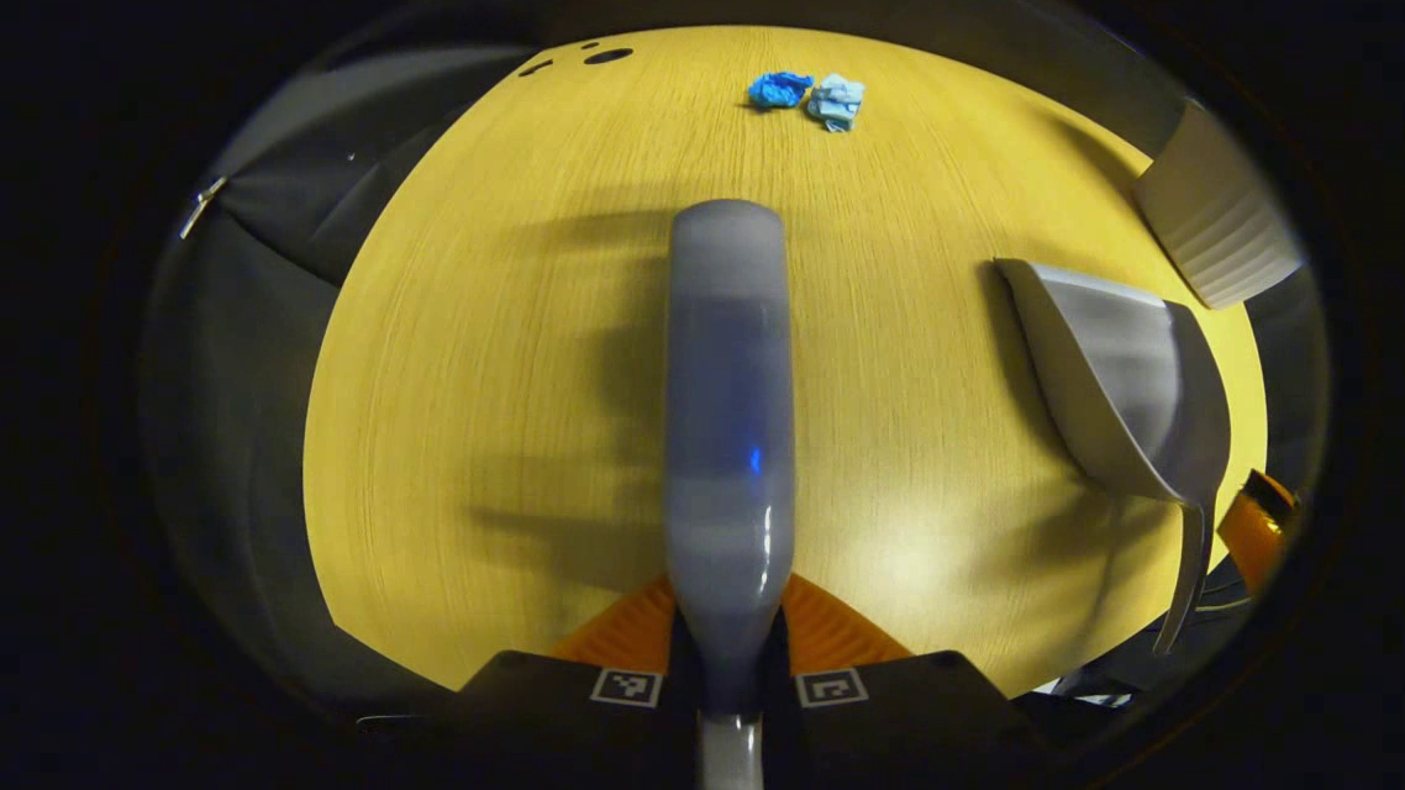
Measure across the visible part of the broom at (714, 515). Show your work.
Actual span ≈ 3.5 cm
Opposite edges: (664, 515), (794, 515)
Apparent span = 794 - 664 = 130 px
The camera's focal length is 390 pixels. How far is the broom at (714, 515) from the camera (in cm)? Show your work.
Distance from the camera = focal length * actual span / apparent span = 390 * 3.5 / 130 = 10.5 cm
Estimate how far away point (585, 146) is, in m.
0.183
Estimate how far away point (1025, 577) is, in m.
0.132
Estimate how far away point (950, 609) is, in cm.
13.2
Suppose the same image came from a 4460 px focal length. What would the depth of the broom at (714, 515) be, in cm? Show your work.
Distance from the camera = focal length * actual span / apparent span = 4460 * 3.5 / 130 = 120.1 cm
